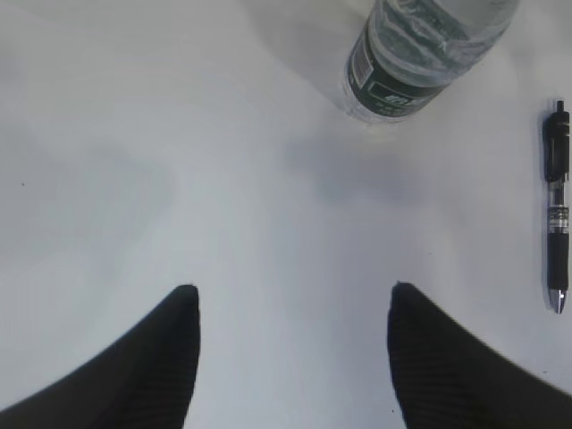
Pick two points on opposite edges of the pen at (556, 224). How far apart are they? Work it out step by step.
Physical size ~ 13.2 cm
Endpoints: (556, 112), (556, 312)
Size in pixels = 312 - 112 = 200 px
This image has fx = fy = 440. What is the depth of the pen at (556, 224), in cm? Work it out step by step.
Distance = focal length * physical size / size in pixels = 440 * 13.2 / 200 = 29.0 cm
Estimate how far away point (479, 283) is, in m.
0.287
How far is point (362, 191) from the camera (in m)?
0.288
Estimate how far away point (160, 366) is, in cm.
8.8
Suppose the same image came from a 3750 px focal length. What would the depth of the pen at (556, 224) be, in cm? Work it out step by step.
Distance = focal length * physical size / size in pixels = 3750 * 13.2 / 200 = 247.5 cm
